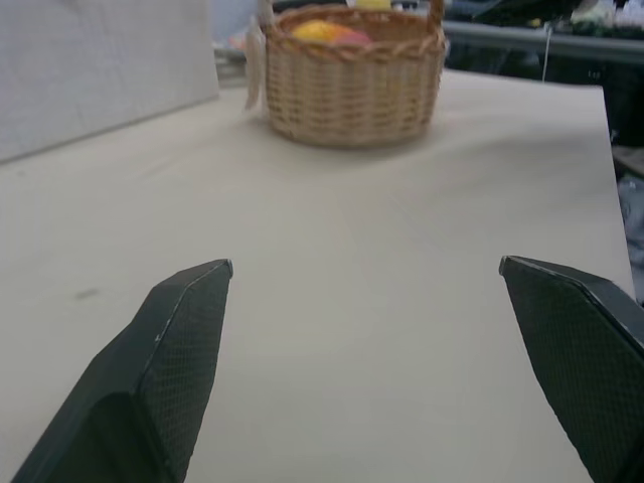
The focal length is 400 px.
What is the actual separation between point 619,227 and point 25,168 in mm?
536

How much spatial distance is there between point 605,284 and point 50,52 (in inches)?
19.31

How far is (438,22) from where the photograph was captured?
0.45m

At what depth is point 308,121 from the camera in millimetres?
403

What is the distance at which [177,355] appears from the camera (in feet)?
0.22

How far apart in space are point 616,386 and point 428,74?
14.84 inches

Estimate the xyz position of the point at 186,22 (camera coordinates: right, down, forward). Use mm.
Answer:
(-160, -262, 468)

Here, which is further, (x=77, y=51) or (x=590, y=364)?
(x=77, y=51)

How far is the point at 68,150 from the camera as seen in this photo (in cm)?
41.9

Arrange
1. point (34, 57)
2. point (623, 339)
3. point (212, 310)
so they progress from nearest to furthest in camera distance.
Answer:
point (623, 339)
point (212, 310)
point (34, 57)

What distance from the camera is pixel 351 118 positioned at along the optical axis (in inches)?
15.29

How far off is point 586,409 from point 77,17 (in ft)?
1.65

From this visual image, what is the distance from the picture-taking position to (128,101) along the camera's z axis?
46.0 centimetres

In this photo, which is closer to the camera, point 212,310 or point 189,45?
point 212,310

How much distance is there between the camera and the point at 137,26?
43.3 centimetres

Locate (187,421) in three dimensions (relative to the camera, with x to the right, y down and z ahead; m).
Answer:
(-0.024, 0.032, 0.070)

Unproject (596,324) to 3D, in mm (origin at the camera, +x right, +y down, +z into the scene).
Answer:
(47, 14, 67)

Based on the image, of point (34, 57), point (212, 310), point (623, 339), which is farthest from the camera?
point (34, 57)

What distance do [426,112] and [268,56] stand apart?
0.567ft

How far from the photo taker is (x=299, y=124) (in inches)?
16.18

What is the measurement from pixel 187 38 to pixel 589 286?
52.3 centimetres

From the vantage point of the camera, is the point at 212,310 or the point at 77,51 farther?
the point at 77,51

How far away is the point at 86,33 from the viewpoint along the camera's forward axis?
0.40 metres
